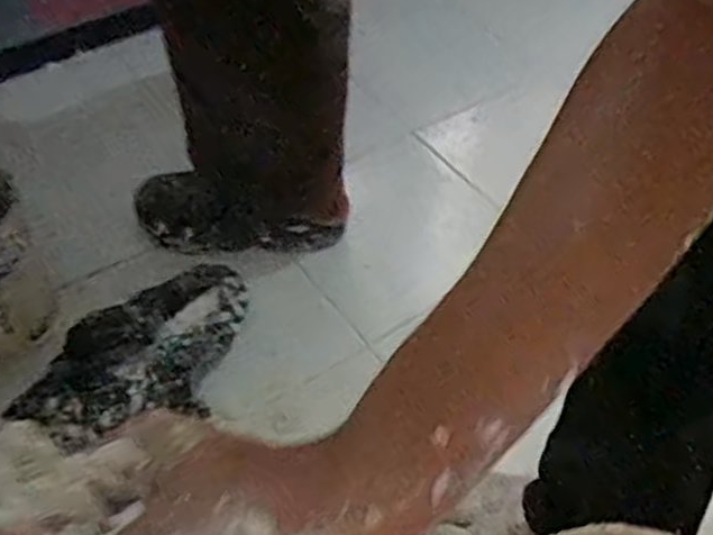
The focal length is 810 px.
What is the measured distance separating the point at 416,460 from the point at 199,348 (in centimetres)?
75.7

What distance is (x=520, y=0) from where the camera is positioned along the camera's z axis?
1.812 m

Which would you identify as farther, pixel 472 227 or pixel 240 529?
pixel 472 227

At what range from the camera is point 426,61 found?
1.817m

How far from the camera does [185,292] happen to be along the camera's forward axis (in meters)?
1.016

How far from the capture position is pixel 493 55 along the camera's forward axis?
182.6 centimetres

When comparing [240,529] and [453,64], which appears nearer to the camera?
[240,529]

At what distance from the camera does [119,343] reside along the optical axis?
954 mm

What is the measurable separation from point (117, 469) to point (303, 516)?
7.1 cm

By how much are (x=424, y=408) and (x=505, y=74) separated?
167.3 cm

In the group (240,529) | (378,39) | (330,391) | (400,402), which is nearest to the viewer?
(240,529)

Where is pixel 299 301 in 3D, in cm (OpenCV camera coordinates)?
(-7.6, 4.6, 108.3)

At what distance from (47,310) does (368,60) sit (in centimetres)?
92.3

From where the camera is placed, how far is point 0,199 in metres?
1.032

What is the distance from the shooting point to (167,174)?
3.523 ft

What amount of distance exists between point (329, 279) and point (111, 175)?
1.029 feet

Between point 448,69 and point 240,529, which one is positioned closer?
point 240,529

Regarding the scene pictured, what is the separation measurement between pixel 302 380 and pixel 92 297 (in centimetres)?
31.3

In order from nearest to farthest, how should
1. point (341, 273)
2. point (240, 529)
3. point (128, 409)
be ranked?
1. point (240, 529)
2. point (128, 409)
3. point (341, 273)

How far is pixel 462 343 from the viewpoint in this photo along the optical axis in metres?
0.276

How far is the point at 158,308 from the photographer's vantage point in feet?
3.242

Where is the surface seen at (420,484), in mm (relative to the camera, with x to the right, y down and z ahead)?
(20, 67, 249)

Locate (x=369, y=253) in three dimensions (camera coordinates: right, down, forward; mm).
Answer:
(19, -20, 1151)
